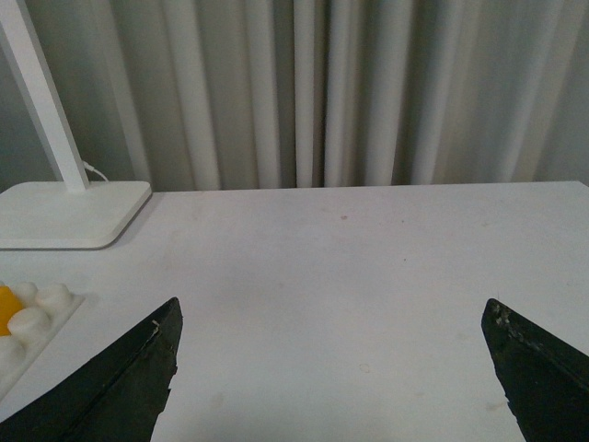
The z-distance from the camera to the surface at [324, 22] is 485 mm.
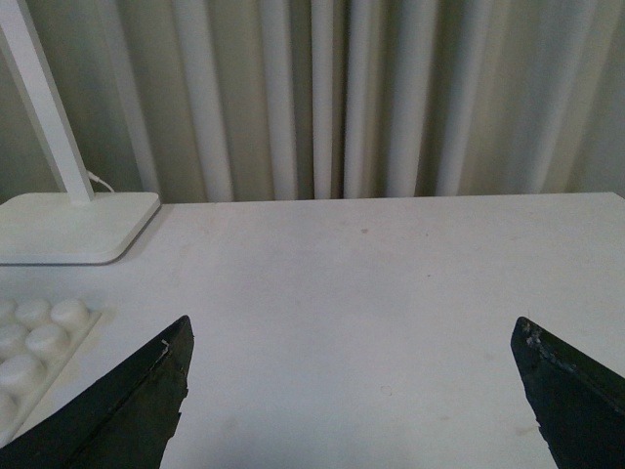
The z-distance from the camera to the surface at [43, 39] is 492 mm.
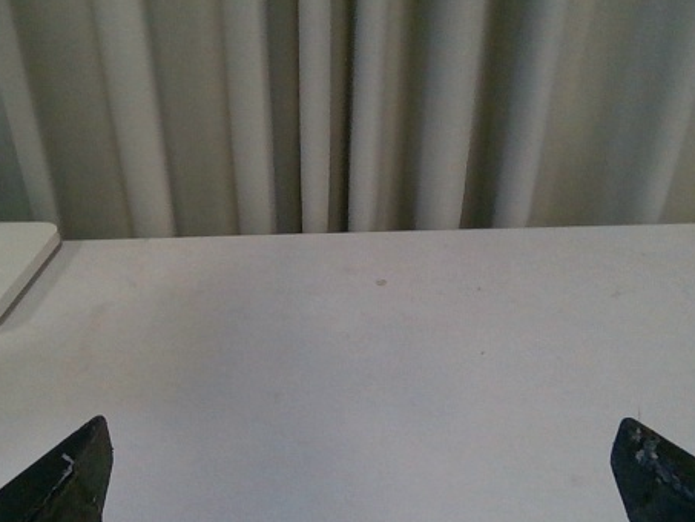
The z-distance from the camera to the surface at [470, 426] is 349 mm.
